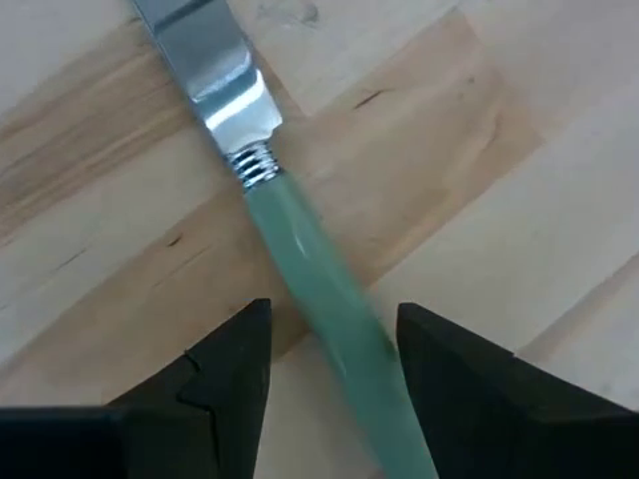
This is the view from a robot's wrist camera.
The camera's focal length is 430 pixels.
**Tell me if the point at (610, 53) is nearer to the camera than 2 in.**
No

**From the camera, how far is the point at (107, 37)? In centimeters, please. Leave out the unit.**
9.6

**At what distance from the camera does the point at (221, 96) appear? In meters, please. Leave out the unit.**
0.101

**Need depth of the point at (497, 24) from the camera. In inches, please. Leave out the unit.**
4.6

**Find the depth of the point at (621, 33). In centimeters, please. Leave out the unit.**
12.5

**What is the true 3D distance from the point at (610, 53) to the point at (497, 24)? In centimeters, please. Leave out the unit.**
3.6

